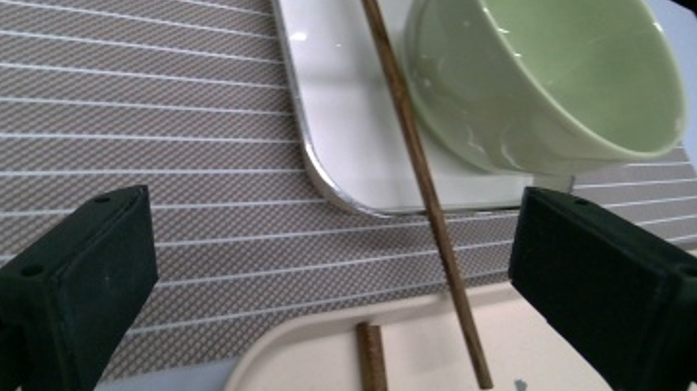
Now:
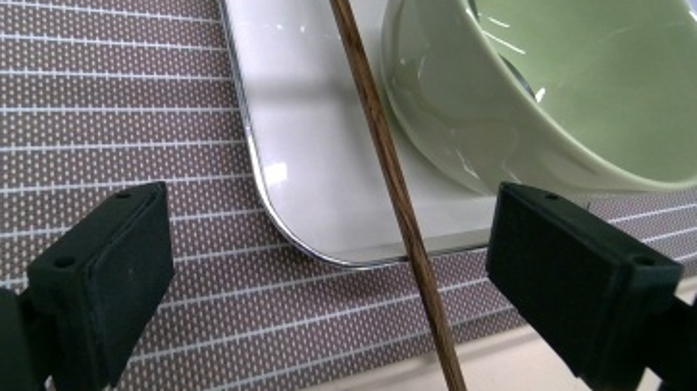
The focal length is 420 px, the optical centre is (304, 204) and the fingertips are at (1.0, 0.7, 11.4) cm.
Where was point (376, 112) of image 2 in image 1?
[401, 93]
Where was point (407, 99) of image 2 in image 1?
[426, 87]
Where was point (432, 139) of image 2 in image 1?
[446, 120]
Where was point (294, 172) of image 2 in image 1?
[328, 143]
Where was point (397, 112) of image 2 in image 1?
[417, 100]
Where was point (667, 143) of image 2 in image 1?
[644, 127]
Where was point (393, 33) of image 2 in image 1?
[415, 32]
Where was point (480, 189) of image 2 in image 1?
[485, 165]
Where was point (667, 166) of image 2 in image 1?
[645, 140]
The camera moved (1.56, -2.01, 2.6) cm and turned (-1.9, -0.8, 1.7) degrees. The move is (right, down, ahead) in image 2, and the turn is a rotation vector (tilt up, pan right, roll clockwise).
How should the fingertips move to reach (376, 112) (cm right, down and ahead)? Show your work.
Same point in image 1: (401, 93)
Lens distortion: small
With the camera's turn undone = (401, 93) rotated by (1.9, 0.8, -1.7) degrees = (405, 75)
Parallax in y = 75 - 112 = -37 px
Pixels from centre = 75 - 204 = -129 px
Depth = (focal length * move down - pixels from centre * move ahead) / parallax = (420 * (-2.01) - (-129) * 2.6) / (-37) = (-844.2 - (-335.4)) / (-37) = -508.8 / (-37) = 13.8 cm
Right of the camera = (x - centre x) * depth / focal length = (376 - 304) * 13.8 / 420 = 2.4 cm
Down from the camera = (y - centre y) * depth / focal length = (112 - 204) * 13.8 / 420 = -3.0 cm
Offset = (right, down, depth) - fingertips = (2.4, -3.0, 13.8) - (1.0, 0.7, 11.4) = (1.4, -3.7, 2.4) cm
Would the fingertips close on that exact spot? no
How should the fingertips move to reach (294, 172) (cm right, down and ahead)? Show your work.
Same point in image 1: (328, 143)
Lens distortion: small
With the camera's turn undone = (328, 143) rotated by (1.9, 0.8, -1.7) degrees = (332, 128)
Parallax in y = 128 - 172 = -44 px
Pixels from centre = 128 - 204 = -76 px
Depth = (focal length * move down - pixels from centre * move ahead) / parallax = (420 * (-2.01) - (-76) * 2.6) / (-44) = (-844.2 - (-197.6)) / (-44) = -646.6 / (-44) = 14.7 cm
Right of the camera = (x - centre x) * depth / focal length = (294 - 304) * 14.7 / 420 = -0.3 cm
Down from the camera = (y - centre y) * depth / focal length = (172 - 204) * 14.7 / 420 = -1.1 cm
Offset = (right, down, depth) - fingertips = (-0.3, -1.1, 14.7) - (1.0, 0.7, 11.4) = (-1.3, -1.8, 3.3) cm
Would the fingertips close on that exact spot? no
